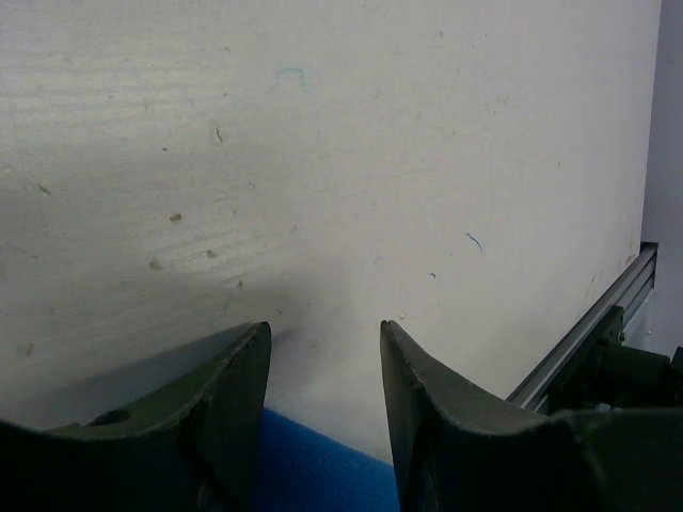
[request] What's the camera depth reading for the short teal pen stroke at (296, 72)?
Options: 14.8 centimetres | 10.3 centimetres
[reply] 14.8 centimetres
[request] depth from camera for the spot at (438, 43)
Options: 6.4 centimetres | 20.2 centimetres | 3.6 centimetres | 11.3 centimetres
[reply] 20.2 centimetres
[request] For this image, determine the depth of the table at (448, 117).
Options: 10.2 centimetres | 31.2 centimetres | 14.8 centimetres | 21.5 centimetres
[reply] 21.5 centimetres
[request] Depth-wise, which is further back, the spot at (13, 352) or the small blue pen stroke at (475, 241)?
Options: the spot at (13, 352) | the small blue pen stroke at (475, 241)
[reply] the small blue pen stroke at (475, 241)
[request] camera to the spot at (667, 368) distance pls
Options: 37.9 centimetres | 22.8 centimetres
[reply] 37.9 centimetres
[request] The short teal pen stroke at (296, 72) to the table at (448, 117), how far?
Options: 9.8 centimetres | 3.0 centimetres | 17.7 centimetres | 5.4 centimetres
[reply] 9.8 centimetres
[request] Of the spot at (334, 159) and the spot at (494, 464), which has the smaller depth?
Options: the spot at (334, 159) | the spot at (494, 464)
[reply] the spot at (494, 464)
